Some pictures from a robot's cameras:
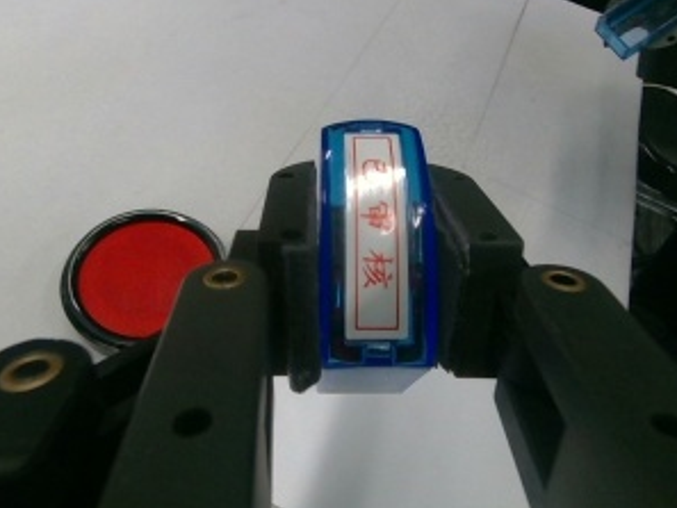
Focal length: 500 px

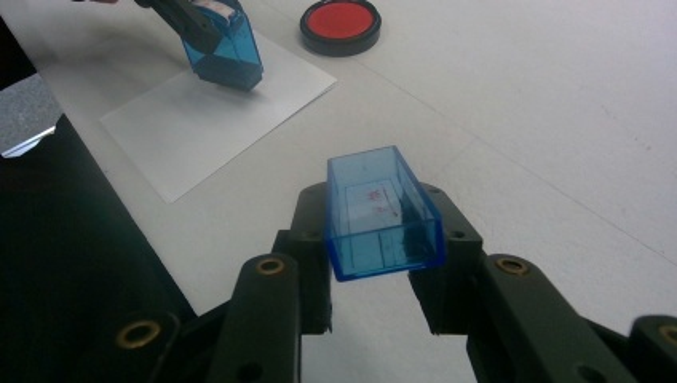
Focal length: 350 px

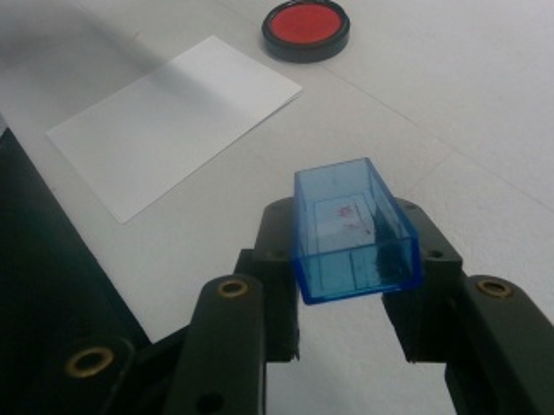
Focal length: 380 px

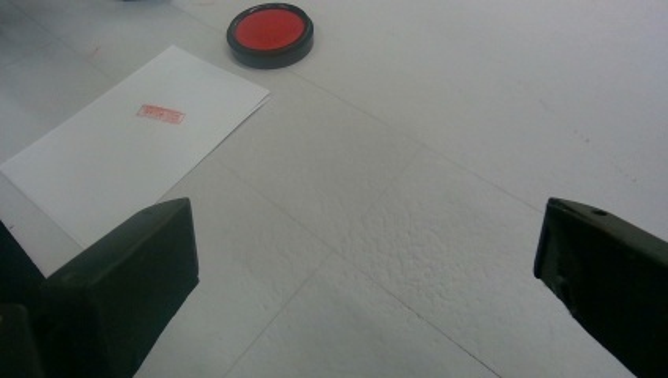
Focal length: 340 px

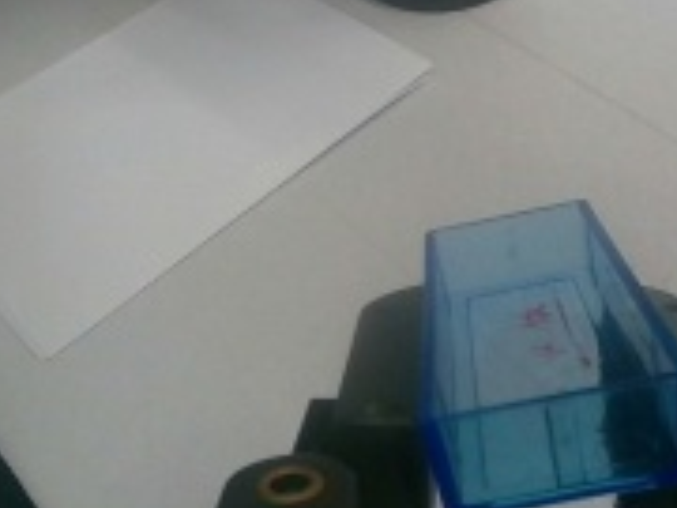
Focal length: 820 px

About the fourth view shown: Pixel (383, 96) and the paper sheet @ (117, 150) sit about 184 mm from each other.
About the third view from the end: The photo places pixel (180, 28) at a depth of 327 mm.
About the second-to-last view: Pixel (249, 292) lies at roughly 175 mm from the camera.
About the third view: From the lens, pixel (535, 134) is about 226 mm away.
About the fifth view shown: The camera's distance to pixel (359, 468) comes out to 77 mm.
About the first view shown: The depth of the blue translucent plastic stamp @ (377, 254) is 96 mm.
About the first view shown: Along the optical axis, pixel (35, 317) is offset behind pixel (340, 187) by 101 mm.
